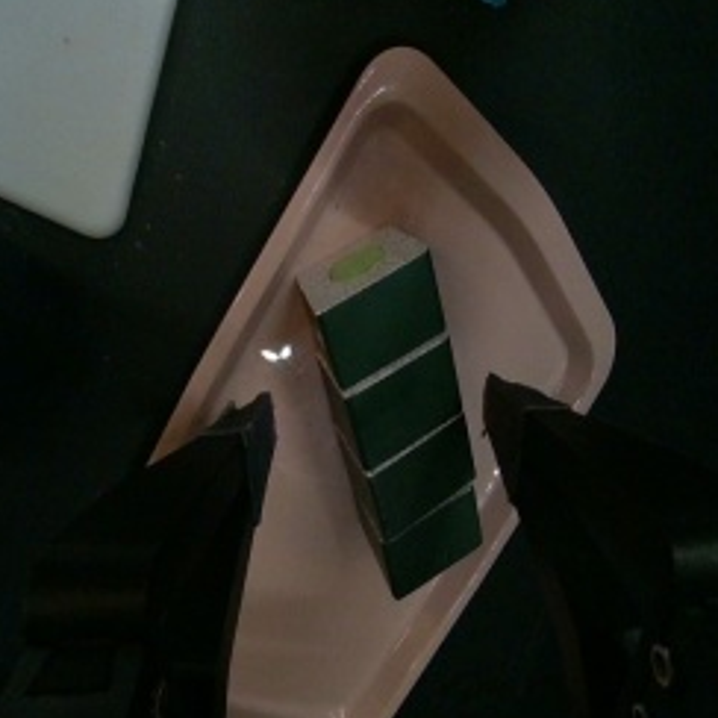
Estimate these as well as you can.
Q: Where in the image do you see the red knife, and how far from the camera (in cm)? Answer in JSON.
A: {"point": null, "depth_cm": null}
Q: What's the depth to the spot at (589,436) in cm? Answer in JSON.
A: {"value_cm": 10.1}
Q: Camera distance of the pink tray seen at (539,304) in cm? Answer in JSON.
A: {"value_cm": 20.1}
